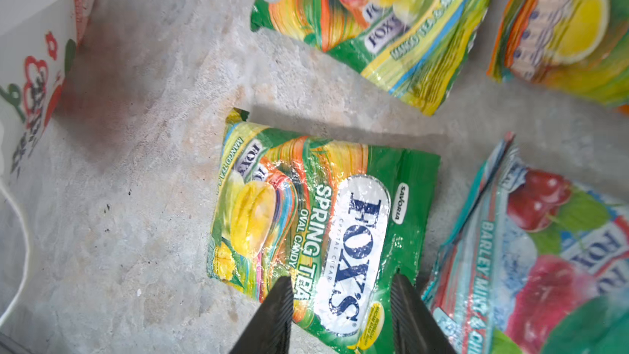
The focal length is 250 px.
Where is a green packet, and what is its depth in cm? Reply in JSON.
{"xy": [321, 208], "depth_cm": 15.4}
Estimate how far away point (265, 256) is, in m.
0.165
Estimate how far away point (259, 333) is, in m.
0.066
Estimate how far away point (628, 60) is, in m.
0.104
